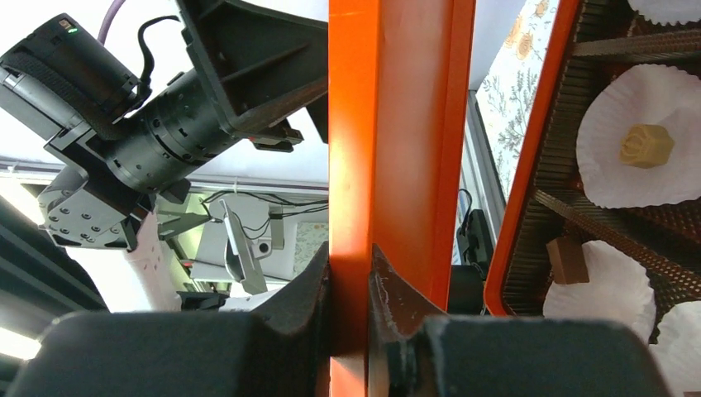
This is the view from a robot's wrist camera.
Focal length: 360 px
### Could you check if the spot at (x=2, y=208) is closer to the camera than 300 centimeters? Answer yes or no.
Yes.

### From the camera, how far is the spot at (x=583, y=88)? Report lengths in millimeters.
255 millimeters.

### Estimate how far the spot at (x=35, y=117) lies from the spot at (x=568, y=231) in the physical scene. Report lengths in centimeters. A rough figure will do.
39 centimeters.

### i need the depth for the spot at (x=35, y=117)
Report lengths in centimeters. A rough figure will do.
23 centimeters.

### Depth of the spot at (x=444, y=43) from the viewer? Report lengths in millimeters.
192 millimeters.

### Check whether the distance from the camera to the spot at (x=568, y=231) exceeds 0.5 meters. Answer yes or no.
No.

